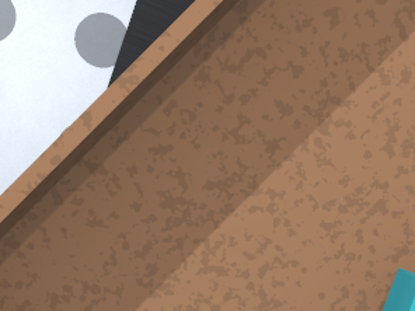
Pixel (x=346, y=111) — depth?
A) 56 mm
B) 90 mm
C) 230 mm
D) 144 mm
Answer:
C
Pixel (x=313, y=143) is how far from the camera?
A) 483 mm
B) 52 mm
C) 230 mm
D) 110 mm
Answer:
C
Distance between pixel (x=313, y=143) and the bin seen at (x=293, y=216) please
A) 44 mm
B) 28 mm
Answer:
B
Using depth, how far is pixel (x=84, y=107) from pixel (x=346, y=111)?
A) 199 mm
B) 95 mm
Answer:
B
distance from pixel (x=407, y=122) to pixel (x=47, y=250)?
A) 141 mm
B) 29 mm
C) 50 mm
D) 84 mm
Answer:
A
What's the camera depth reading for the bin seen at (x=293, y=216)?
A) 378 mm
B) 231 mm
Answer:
B
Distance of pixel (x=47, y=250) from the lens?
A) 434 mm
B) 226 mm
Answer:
B
